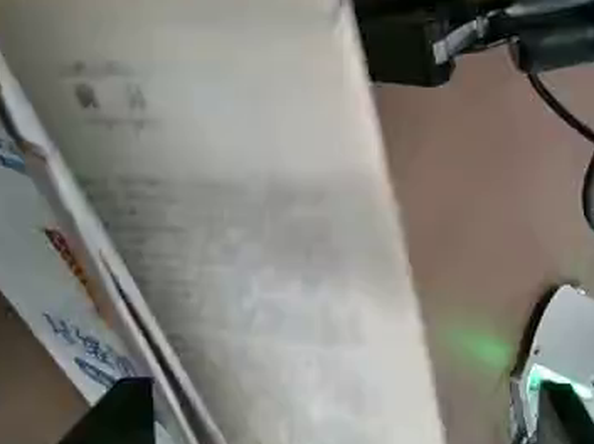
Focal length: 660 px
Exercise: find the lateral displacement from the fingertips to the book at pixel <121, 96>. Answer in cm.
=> Left: 4.4 centimetres
